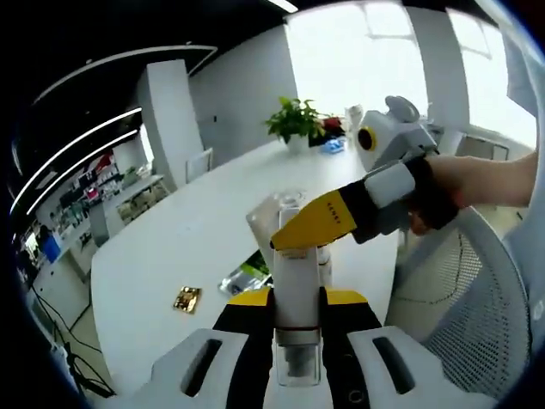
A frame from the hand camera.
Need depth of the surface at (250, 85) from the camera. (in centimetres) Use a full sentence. The depth of the surface at (250, 85) is 231.5 cm.
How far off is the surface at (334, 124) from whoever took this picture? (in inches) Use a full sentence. The surface at (334, 124) lies at roughly 53.1 in from the camera.
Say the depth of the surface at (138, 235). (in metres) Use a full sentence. The surface at (138, 235) has a depth from the camera of 0.643 m.
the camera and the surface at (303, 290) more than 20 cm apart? No
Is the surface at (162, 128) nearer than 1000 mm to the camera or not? No
